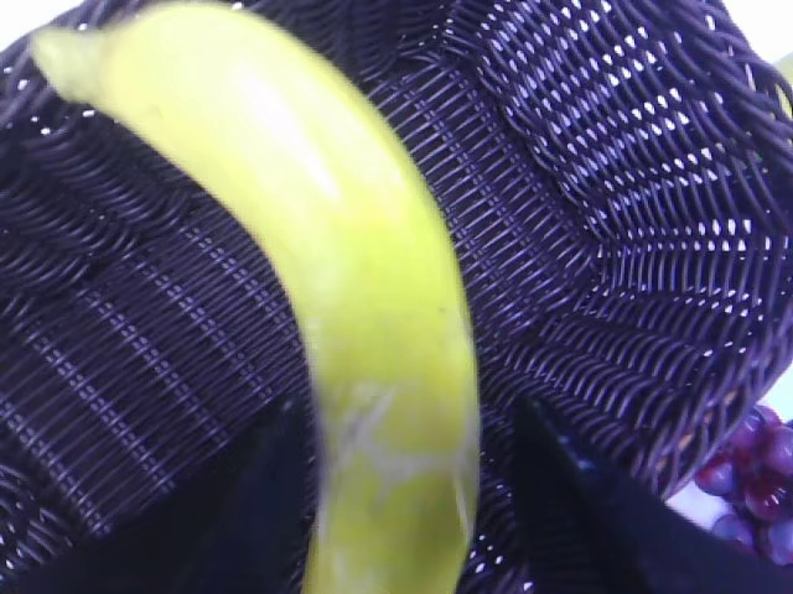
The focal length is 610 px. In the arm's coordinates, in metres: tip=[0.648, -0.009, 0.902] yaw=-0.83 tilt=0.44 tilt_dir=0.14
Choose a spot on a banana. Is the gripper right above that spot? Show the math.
Banana: pixel (361, 311)
Going straight down, the gripper lands at: (318, 355)
Offset right in the image ≈ -0.012 m, ignoring height (the point only appears right of the landing spot because of the viewpoint)
Offset up in the image ≈ 0.027 m
Image right, in the arm's axes = (cos(yaw), sin(yaw)) = (cos(-0.83), sin(-0.83)) = (0.675, -0.738)
Image up, in the arm's axes = (-sin(yaw), cos(yaw)) = (0.738, 0.675)
Move = offset right × image right + offset up × image up = -0.012 × (0.675, -0.738) + 0.027 × (0.738, 0.675) = (0.012, 0.027) m
Target = tip + move = (0.648, -0.009) + (0.012, 0.027) = (0.660, 0.018) m
Length of the move = √(0.012² + 0.027²) = 0.030 m
Lined up (within 0.02 m)? 0.030 ≥ 0.02, so no
